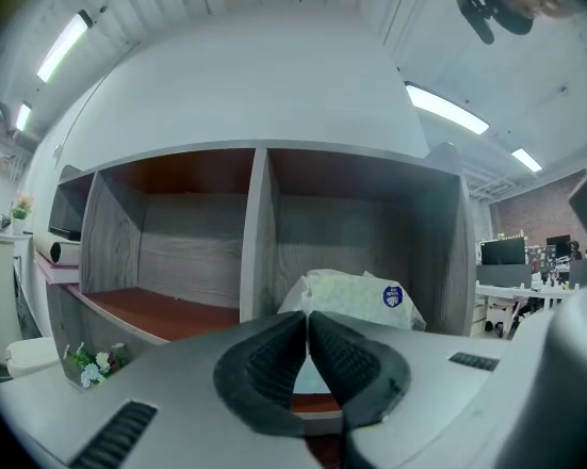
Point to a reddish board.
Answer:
[149, 312]

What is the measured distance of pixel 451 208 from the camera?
157 millimetres

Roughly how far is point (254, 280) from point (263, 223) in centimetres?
5.9

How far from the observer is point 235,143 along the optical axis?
153 millimetres

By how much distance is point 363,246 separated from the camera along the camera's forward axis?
10.35 inches

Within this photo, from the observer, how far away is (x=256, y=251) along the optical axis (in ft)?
0.464

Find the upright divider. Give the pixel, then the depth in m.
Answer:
(256, 232), 0.141 m

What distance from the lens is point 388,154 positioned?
144mm

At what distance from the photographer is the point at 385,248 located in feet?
0.853

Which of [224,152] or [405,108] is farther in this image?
[405,108]

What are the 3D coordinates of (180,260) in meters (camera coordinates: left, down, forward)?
(0.214, 0.050, 0.274)

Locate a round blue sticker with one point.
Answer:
(393, 295)

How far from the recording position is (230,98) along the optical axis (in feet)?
1.072

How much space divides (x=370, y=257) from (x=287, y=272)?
14.6cm

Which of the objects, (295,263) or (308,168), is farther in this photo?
(295,263)

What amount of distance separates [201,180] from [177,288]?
204 millimetres

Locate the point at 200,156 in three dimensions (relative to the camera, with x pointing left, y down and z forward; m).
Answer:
(0.110, -0.090, 0.165)

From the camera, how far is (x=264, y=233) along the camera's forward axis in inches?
6.86

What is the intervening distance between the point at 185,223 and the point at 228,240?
0.323 ft
